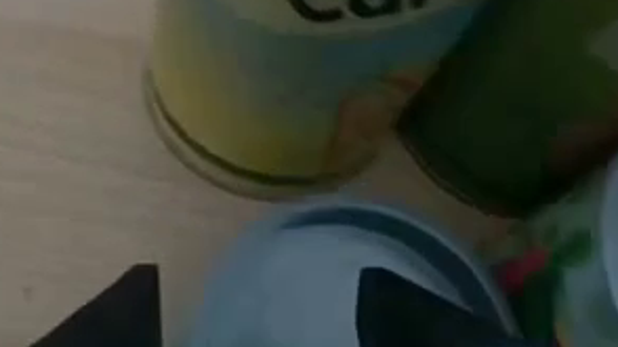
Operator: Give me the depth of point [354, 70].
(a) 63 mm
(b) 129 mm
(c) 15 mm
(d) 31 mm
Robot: (b)
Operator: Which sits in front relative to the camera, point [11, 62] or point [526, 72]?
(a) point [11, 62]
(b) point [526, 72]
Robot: (b)
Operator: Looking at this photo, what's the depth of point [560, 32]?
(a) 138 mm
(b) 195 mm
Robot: (a)
